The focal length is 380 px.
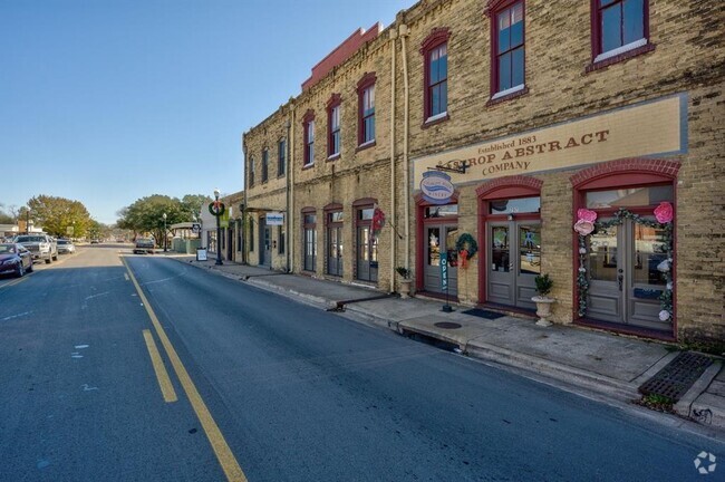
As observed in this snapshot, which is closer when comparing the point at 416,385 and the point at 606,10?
the point at 416,385

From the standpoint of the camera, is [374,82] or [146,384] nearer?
[146,384]

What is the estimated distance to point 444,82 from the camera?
36.2 feet

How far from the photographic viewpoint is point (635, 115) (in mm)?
6957

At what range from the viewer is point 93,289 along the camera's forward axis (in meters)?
13.6

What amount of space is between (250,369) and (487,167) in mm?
7305

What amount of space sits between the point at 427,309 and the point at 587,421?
5.64 m

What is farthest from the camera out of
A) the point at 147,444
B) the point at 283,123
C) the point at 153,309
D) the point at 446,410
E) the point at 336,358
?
the point at 283,123

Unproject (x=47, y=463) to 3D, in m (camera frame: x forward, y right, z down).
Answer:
(3.29, -2.74, 1.94)

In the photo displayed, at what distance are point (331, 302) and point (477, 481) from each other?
319 inches

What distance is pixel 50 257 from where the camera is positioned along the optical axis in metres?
27.3

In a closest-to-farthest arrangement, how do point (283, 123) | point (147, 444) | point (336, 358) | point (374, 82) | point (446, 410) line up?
point (147, 444) → point (446, 410) → point (336, 358) → point (374, 82) → point (283, 123)

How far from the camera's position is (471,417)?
4250 millimetres

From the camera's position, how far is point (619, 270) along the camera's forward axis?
7.42 m

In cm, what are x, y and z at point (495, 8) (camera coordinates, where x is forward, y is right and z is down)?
(937, 330, -576)

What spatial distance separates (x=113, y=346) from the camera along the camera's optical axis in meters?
6.66

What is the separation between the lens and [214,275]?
797 inches

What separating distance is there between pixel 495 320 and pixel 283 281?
31.9 ft

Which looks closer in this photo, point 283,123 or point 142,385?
point 142,385

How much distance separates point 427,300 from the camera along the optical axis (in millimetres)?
11094

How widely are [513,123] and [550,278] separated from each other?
146 inches

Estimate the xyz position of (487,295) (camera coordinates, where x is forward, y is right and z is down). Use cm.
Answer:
(988, 328, 141)

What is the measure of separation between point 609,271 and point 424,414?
18.3ft
